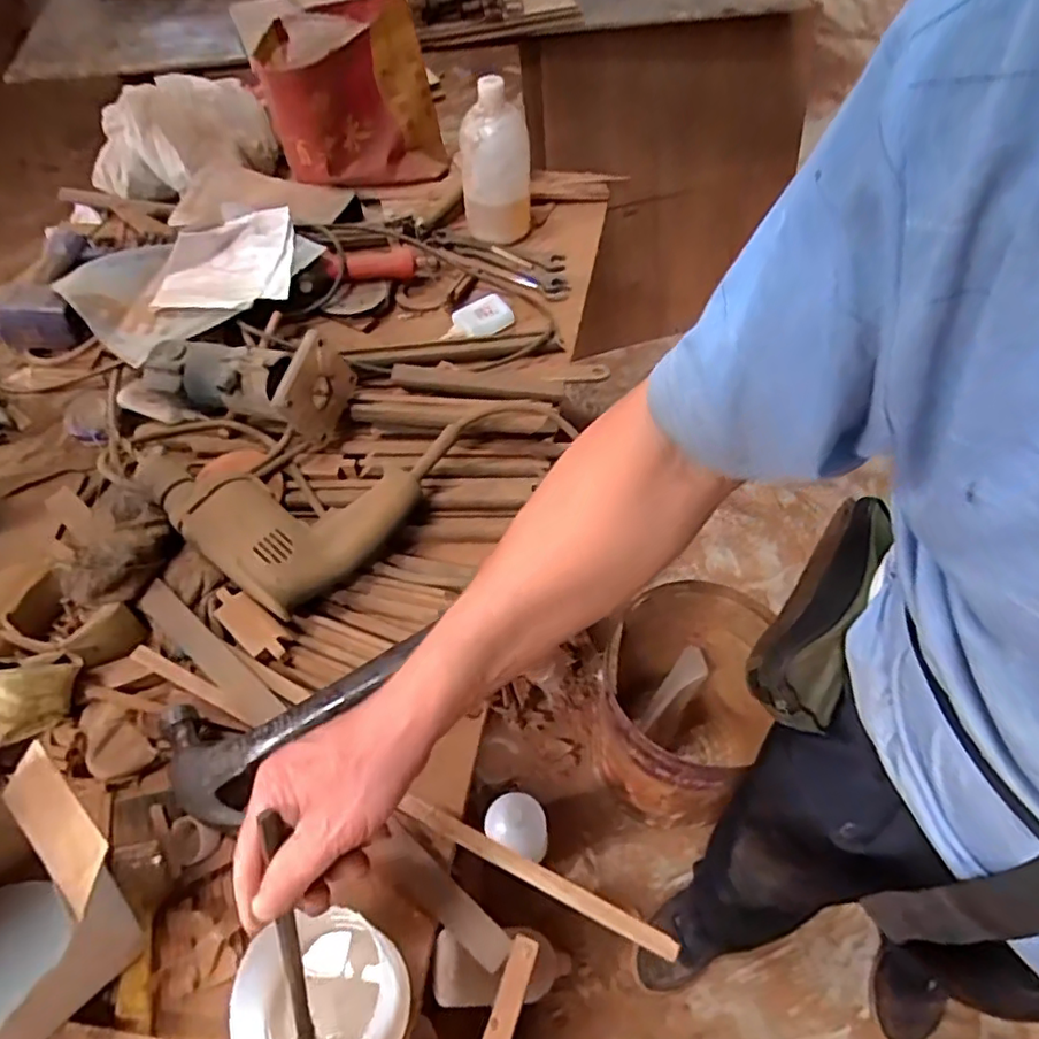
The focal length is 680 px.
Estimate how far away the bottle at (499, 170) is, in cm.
96.2
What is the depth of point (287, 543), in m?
0.625
